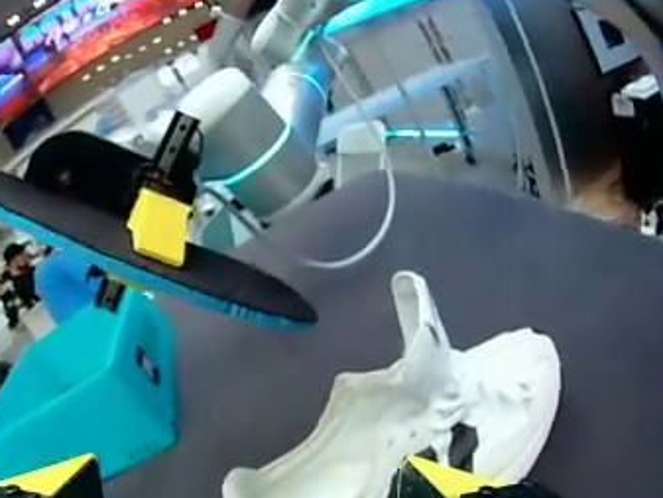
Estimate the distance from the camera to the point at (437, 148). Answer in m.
3.69 meters
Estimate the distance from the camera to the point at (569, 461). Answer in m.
0.25 meters
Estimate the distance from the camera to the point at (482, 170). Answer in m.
2.97 meters
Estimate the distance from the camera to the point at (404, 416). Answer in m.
0.25 meters
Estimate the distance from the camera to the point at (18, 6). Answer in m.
4.20 meters
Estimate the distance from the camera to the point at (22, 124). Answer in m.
5.14 meters
